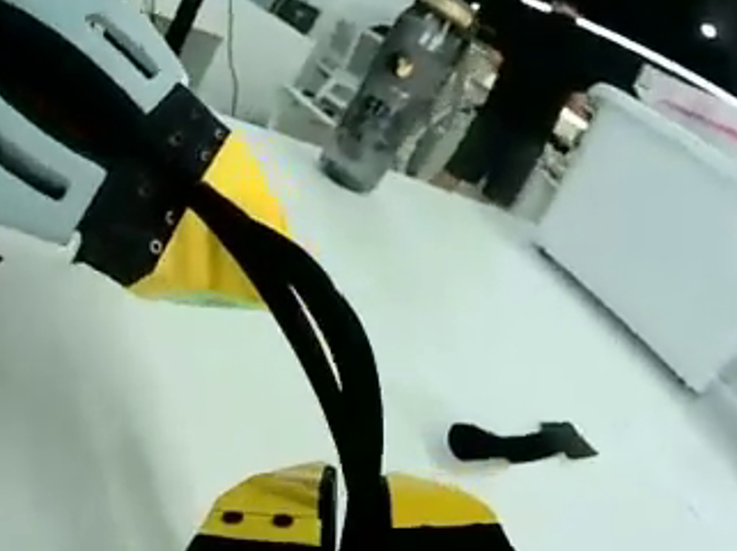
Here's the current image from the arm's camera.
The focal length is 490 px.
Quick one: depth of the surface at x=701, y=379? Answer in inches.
Approx. 20.6 inches
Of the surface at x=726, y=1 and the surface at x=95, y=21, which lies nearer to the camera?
The surface at x=95, y=21
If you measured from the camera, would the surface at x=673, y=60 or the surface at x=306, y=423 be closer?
The surface at x=306, y=423
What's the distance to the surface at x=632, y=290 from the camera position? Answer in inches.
Approx. 23.6 inches
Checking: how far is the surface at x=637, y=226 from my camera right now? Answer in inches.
Approx. 23.2 inches
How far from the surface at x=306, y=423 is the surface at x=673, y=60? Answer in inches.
Approx. 213.3 inches
